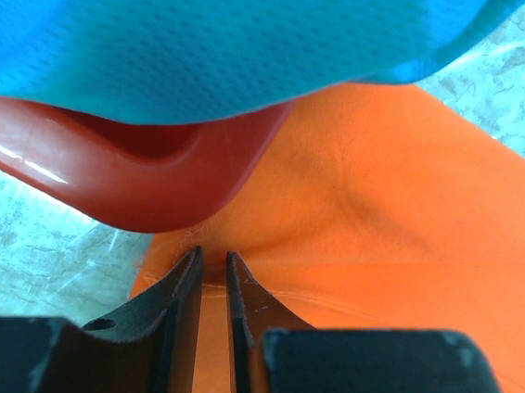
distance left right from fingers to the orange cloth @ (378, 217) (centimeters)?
right by 7.4cm
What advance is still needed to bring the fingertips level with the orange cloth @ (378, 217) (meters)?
about 0.023m
